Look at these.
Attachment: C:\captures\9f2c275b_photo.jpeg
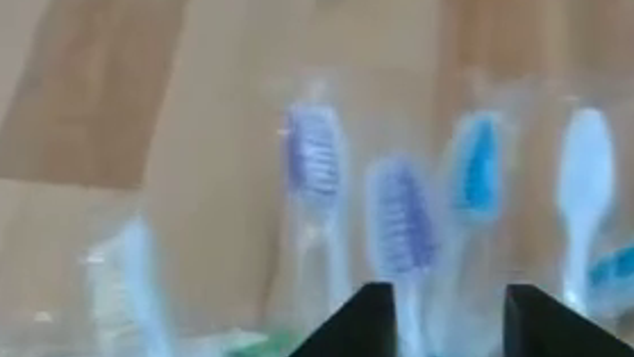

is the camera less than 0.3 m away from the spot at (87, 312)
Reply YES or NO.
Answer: YES
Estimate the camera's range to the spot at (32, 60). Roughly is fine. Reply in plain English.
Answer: Depth: 0.25 m.
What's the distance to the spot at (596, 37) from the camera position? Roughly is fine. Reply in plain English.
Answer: Roughly 0.26 m from the viewpoint.
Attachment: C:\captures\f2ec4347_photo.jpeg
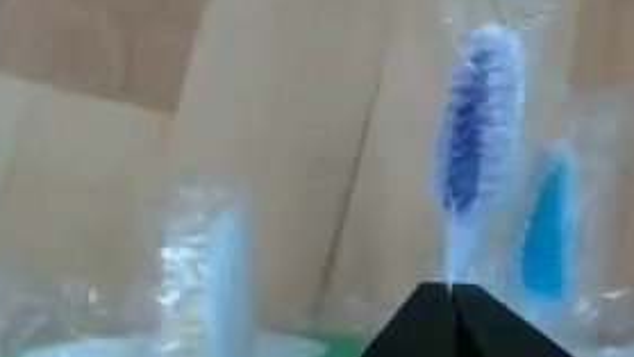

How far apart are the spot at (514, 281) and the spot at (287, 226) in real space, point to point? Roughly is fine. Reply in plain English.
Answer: Roughly 0.05 m in a straight line.
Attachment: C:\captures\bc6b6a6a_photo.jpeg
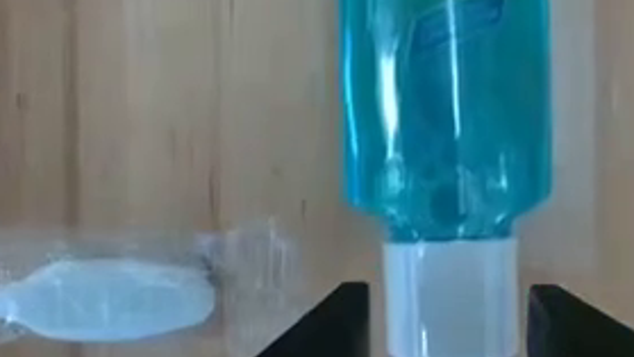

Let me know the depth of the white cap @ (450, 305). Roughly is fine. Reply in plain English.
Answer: Roughly 0.12 m from the viewpoint.
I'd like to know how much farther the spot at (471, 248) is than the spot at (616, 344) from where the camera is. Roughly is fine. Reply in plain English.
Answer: Roughly 0.04 m.
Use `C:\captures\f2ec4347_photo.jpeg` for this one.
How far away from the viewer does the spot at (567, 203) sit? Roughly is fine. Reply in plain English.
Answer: 0.17 m, roughly.
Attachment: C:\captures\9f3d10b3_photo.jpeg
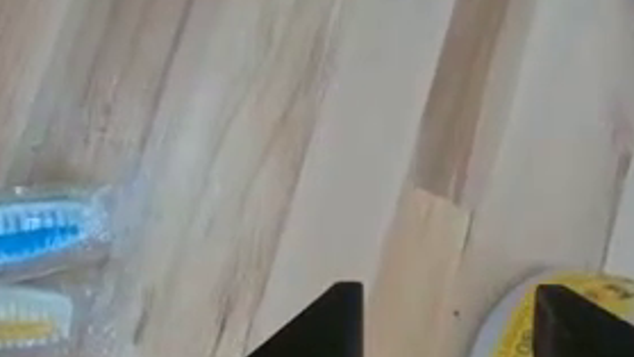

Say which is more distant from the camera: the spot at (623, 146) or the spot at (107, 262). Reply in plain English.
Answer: The spot at (623, 146) is further.
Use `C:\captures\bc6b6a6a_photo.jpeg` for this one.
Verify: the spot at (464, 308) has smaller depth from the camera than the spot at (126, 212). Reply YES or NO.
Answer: YES
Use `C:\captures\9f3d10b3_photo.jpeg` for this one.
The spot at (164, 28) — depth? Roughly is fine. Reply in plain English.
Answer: It's about 0.23 m away.
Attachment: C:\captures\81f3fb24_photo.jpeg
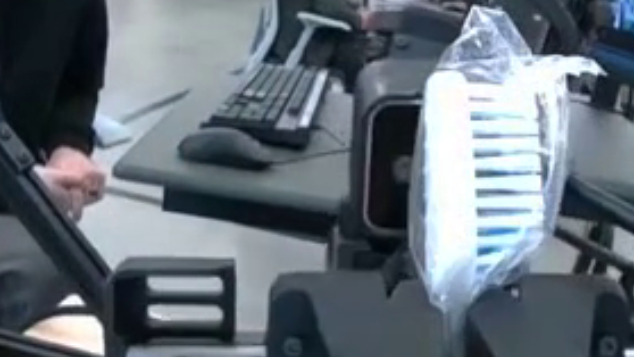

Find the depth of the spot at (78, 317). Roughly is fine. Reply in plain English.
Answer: Its depth is about 0.71 m.
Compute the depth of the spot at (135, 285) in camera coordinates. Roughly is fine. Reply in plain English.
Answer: It's roughly 0.20 m from the lens.
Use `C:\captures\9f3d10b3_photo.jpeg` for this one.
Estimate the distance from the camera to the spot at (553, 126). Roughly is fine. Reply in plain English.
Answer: The spot at (553, 126) sits about 0.32 m away.
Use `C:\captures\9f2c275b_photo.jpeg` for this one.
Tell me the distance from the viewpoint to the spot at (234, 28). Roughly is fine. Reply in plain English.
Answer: Approximately 0.26 m.
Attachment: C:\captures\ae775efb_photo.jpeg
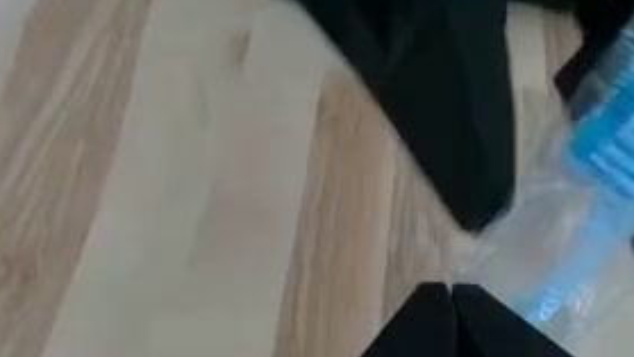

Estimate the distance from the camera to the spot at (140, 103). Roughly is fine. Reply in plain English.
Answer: 0.38 m.
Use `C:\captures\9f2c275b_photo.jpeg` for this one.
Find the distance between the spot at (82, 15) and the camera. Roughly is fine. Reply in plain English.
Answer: Roughly 0.26 m from the viewpoint.
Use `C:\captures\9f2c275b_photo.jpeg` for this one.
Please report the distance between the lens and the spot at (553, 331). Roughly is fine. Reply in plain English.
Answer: It's about 0.08 m away.
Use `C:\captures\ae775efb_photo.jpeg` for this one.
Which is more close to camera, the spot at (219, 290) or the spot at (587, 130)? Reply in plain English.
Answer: It's the spot at (587, 130).
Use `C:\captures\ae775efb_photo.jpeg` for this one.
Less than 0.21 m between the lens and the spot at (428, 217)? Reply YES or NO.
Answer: NO
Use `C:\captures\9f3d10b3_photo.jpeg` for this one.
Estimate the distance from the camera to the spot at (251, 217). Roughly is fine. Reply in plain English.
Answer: Maybe 0.25 m.
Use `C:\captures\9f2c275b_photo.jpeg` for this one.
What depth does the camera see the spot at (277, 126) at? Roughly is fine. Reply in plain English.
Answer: Close to 0.24 m.
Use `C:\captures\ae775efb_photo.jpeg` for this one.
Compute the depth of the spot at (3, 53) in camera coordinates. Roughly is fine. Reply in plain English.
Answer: It's 0.38 m away.
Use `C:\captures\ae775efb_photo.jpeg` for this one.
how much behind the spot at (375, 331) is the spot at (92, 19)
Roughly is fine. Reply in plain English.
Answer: About 0.09 m further away.
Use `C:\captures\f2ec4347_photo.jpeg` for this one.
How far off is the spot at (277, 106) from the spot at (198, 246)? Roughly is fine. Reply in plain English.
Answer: They're about 0.04 m apart.
